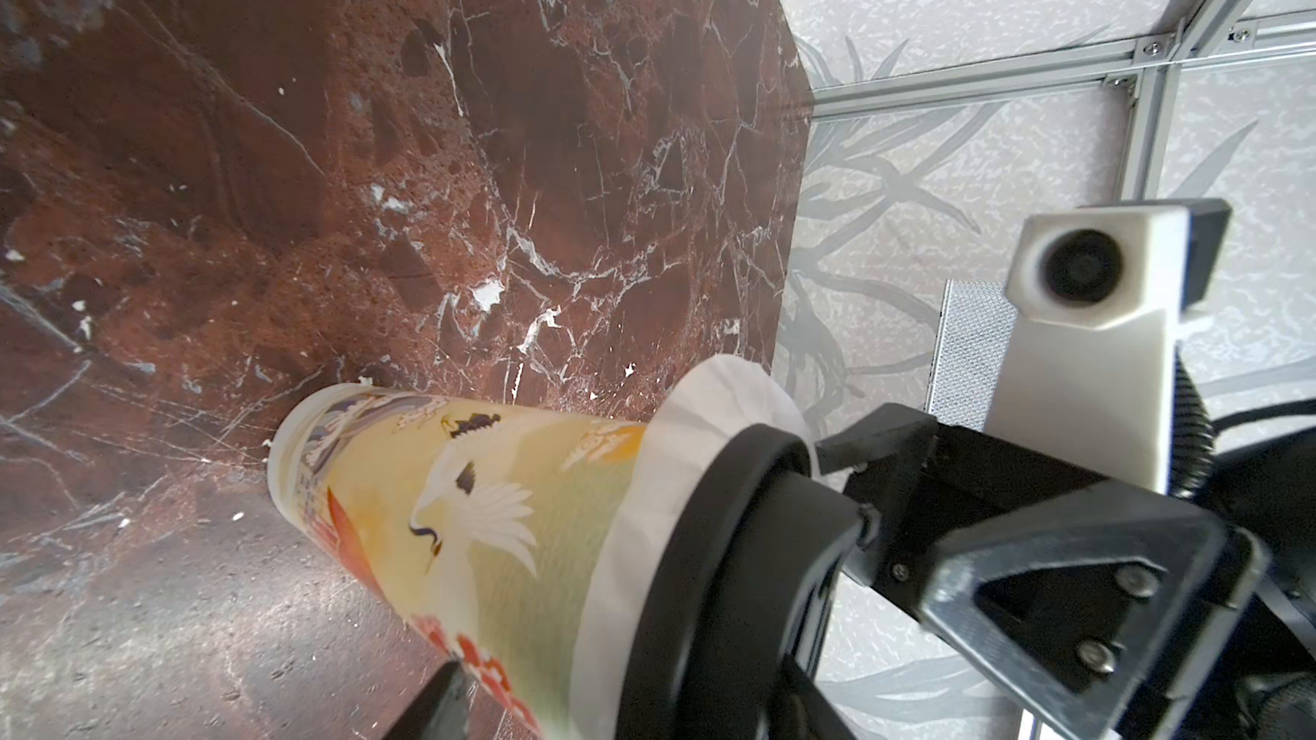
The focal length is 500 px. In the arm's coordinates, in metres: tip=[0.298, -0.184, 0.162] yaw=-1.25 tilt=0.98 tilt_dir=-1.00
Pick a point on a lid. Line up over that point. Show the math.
Lid: at (728, 576)
Going straight down, the gripper lands at: (362, 548)
Error right in the picture ≈ 0.006 m
Error up in the picture ≈ 0.027 m, ignoring height (the point only appears below the landing spot because of the viewpoint)
Picture right, in the arm's axes = (cos(yaw), sin(yaw)) = (cos(-1.25), sin(-1.25)) = (0.315, -0.949)
Picture up, in the arm's axes = (-sin(yaw), cos(yaw)) = (0.949, 0.315)
Move = error right × picture right + error up × picture up = 0.006 × (0.315, -0.949) + 0.027 × (0.949, 0.315) = (0.028, 0.003) m
Goal = tip + move = (0.298, -0.184) + (0.028, 0.003) = (0.326, -0.181) m
Distance to move = √(0.028² + 0.003²) = 0.028 m
Lined up before the move (within 0.02 m)? 0.028 ≥ 0.02, so no
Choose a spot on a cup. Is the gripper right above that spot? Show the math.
Cup: at (483, 515)
Going straight down, the gripper lands at: (362, 548)
Error right in the picture ≈ 0.001 m
Error up in the picture ≈ 0.025 m
Picture right, in the arm's axes = (cos(yaw), sin(yaw)) = (cos(-1.25), sin(-1.25)) = (0.315, -0.949)
Picture up, in the arm's axes = (-sin(yaw), cos(yaw)) = (0.949, 0.315)
Move = error right × picture right + error up × picture up = 0.001 × (0.315, -0.949) + 0.025 × (0.949, 0.315) = (0.024, 0.007) m
Goal = tip + move = (0.298, -0.184) + (0.024, 0.007) = (0.322, -0.177) m
Distance to move = √(0.024² + 0.007²) = 0.025 m
Lined up (within 0.02 m)? 0.025 ≥ 0.02, so no
